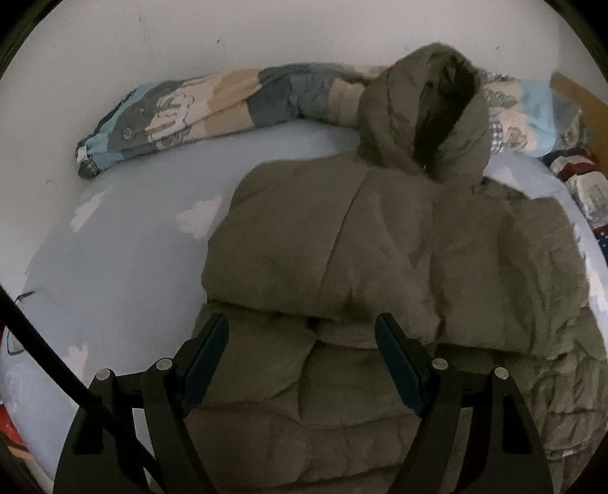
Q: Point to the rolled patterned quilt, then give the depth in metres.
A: (213, 110), 0.431 metres
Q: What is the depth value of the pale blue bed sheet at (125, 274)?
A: 0.253 metres.
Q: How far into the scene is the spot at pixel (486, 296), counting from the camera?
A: 0.124 metres.
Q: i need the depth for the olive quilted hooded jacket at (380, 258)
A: 0.144 metres.
